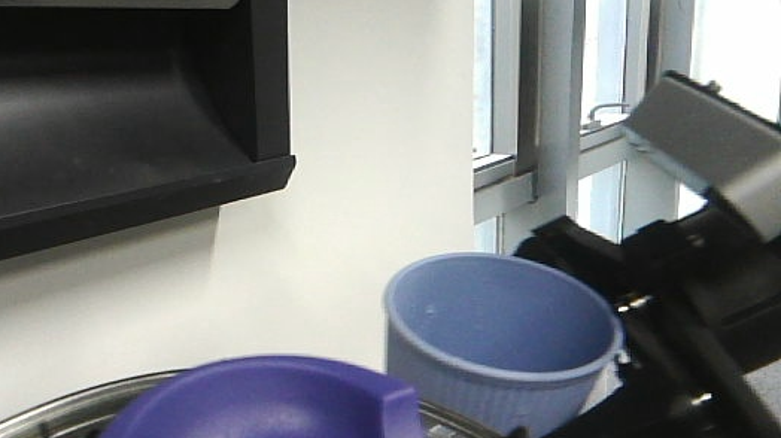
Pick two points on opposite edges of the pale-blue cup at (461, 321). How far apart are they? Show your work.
True size ~ 8.4 cm
Opposite edges: (386, 288), (596, 382)
Apparent size = sqrt((596 - 386)**2 + (382 - 288)**2) = 230 px
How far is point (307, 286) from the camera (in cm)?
63.6
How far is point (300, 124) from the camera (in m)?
0.598
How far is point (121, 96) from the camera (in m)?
0.449
